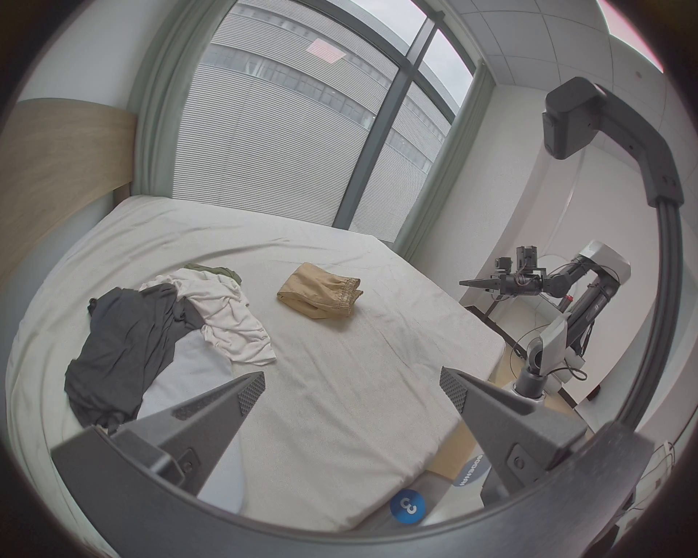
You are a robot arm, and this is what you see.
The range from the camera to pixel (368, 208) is 169.7 centimeters.
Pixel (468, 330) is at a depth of 85.4 centimeters.
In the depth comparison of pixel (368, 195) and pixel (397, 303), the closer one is pixel (397, 303).
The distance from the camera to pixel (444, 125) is 156.9 centimeters.
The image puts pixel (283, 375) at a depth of 35.0 centimeters.
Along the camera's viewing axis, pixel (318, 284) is 57.4 centimeters out.
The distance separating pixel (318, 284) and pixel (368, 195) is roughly 133.7 centimeters.
